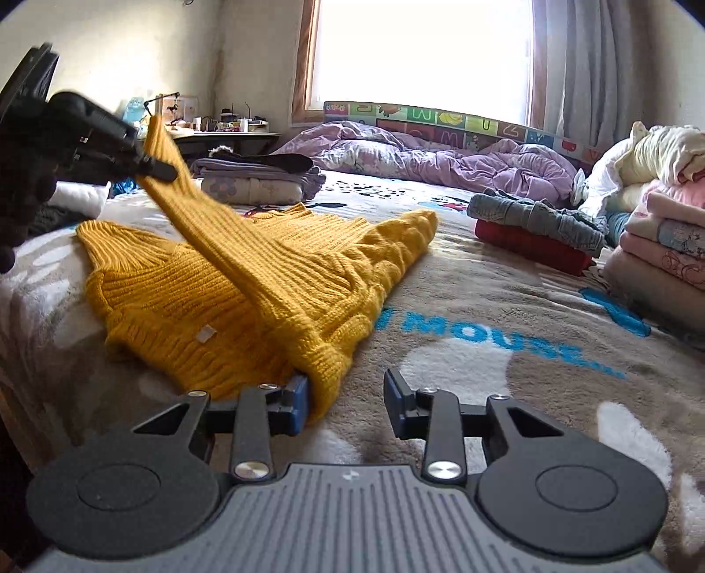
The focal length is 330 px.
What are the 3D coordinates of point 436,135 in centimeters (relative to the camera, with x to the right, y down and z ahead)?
(51.2, -95.2, 169.9)

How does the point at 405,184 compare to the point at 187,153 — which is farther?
the point at 187,153

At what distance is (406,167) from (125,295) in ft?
4.873

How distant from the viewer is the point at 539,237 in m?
0.437

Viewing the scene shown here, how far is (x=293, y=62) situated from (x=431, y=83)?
0.961m

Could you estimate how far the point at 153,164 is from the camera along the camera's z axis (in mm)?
220

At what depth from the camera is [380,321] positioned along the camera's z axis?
0.827ft

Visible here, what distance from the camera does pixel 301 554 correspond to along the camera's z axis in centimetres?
3.7

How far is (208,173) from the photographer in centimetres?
60.1

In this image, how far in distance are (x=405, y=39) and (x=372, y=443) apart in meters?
2.264

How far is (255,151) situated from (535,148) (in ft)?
6.065

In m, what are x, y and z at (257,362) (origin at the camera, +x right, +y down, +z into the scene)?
(-0.048, 0.034, 0.166)

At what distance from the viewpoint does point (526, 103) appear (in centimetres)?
151.0

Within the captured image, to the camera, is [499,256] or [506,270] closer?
[506,270]

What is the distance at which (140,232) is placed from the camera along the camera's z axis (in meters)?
0.361

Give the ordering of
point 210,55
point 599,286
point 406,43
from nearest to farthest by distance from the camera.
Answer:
point 599,286 < point 406,43 < point 210,55

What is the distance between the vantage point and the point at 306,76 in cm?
184.4

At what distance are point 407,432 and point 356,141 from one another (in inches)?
69.19

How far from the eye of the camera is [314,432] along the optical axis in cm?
15.4

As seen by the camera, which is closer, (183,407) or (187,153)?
(183,407)

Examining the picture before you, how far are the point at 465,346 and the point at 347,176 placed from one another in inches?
50.45

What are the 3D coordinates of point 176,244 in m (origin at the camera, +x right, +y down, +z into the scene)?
(-0.188, -0.058, 0.321)

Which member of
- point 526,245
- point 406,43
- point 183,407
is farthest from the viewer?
point 406,43
